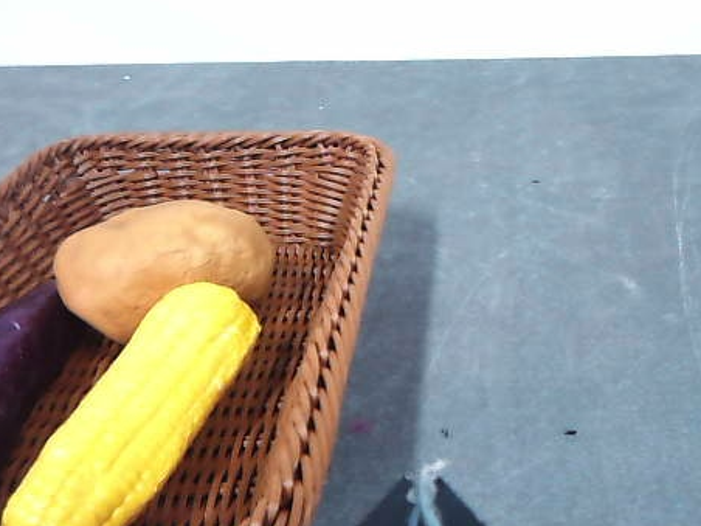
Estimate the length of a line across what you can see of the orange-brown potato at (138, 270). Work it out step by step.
Actual size: about 8.9 cm
Edge pixels: (60, 294), (267, 233)
Apparent size = sqrt((267 - 60)^2 + (294 - 233)^2) = 216 px
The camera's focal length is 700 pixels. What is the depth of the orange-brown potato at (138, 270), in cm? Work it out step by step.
Depth = focal length * actual size / apparent size = 700 * 8.9 / 216 = 28.8 cm
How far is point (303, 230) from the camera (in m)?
0.396
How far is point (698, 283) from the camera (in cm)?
37.5
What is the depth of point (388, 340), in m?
0.344
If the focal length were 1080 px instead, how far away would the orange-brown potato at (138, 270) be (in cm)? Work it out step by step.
Depth = focal length * actual size / apparent size = 1080 * 8.9 / 216 = 44.5 cm
